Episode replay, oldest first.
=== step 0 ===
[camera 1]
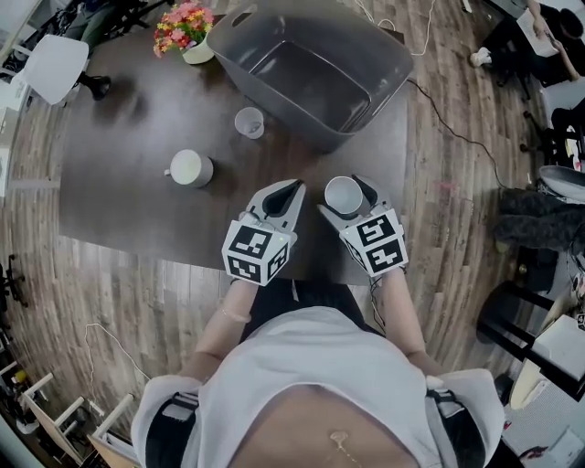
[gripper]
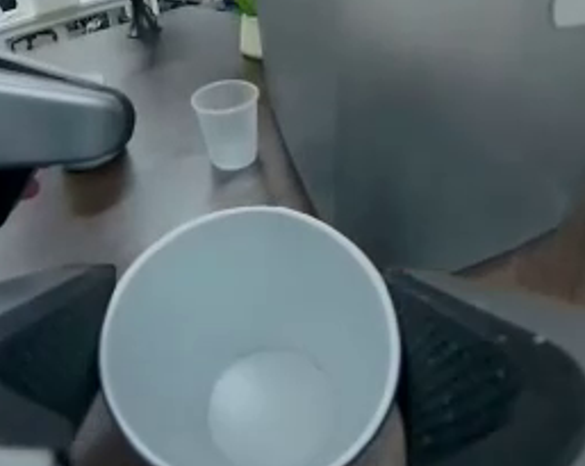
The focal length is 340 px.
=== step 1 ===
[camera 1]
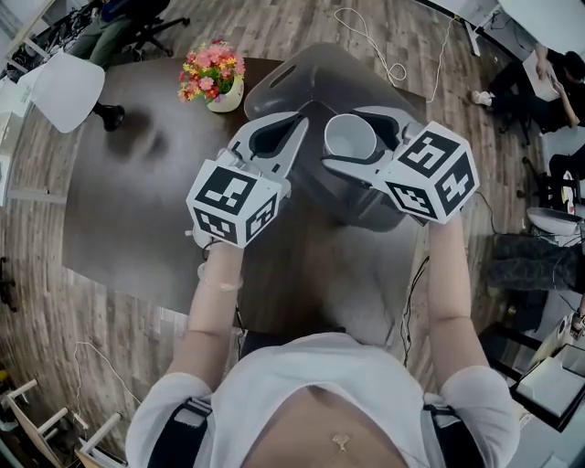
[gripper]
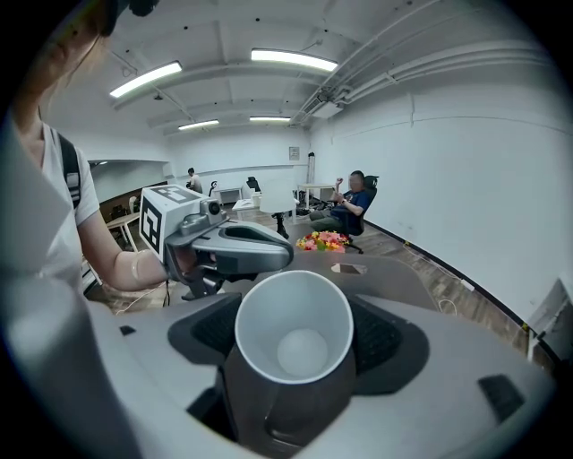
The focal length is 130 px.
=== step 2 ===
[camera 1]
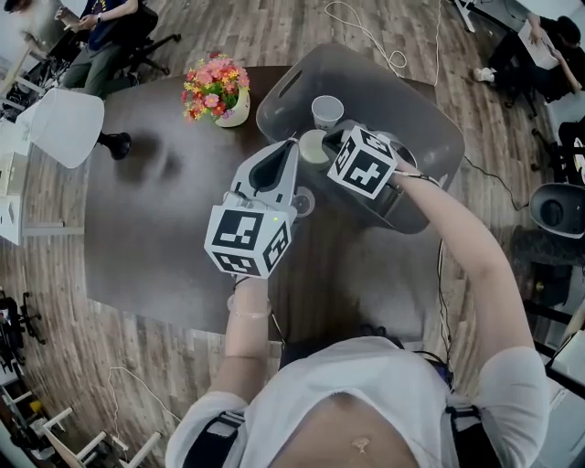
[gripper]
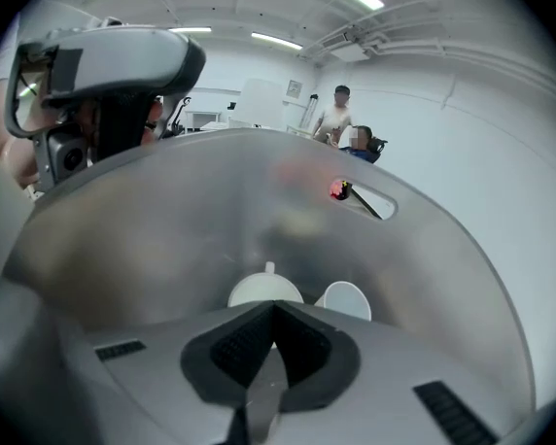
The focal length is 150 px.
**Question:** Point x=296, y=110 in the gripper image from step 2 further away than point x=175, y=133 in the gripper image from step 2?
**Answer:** yes

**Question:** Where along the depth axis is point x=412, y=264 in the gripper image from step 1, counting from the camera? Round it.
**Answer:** 62 in from the camera.

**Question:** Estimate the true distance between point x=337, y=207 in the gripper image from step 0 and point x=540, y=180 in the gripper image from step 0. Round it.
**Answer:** Approximately 5 in.

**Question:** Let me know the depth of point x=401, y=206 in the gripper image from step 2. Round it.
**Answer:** I'd estimate 5 in.

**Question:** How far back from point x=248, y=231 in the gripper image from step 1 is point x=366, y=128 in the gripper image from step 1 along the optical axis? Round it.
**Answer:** By about 86 in.

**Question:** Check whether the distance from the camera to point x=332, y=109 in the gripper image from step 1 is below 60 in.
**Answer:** no

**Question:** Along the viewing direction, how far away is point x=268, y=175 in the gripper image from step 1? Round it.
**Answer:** I'd say 201 in.

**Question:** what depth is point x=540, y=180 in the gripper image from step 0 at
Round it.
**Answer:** It's roughly 8 in from the lens.

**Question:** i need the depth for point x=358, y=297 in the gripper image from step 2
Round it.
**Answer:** It's about 7 in away.

